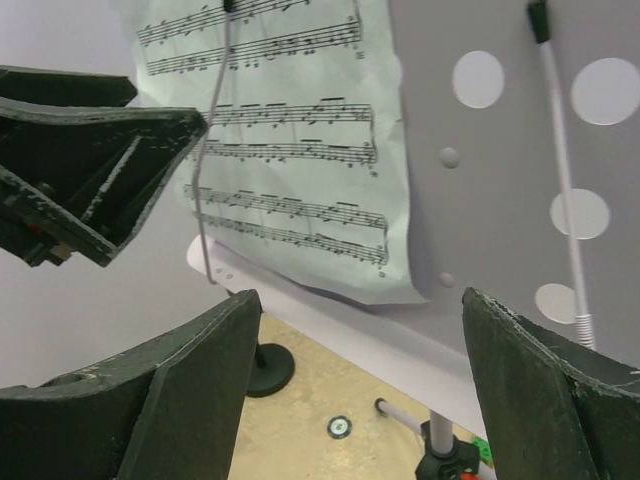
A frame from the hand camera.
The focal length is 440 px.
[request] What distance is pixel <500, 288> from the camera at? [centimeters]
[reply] Approximately 19cm.
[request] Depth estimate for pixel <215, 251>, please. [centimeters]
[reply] Approximately 34cm.
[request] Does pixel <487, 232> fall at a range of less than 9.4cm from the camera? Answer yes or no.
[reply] No.
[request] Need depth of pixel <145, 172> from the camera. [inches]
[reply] Approximately 8in.
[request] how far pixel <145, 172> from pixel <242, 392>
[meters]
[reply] Approximately 0.12m.
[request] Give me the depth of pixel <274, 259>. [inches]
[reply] Approximately 11in.
